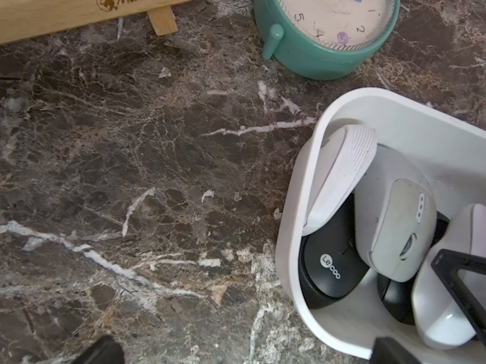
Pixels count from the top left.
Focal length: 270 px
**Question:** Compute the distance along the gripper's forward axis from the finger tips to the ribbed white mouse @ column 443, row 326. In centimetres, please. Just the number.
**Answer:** 6.7

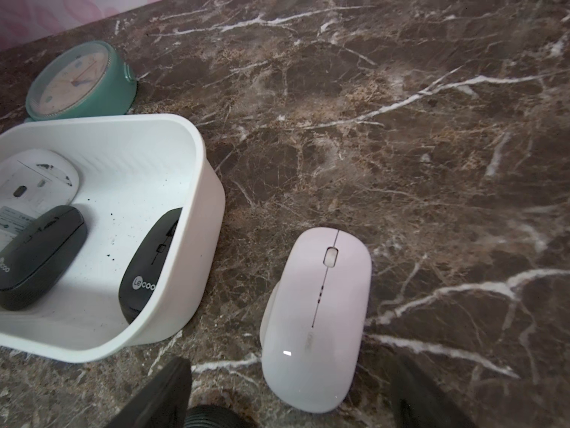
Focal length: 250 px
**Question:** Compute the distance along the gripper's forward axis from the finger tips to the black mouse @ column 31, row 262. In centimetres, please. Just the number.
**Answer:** 12.2

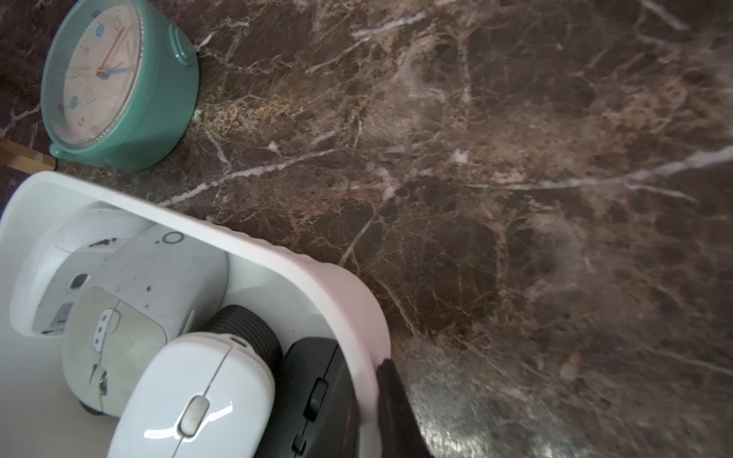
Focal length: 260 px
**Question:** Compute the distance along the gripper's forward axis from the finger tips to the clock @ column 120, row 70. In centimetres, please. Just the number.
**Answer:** 14.9

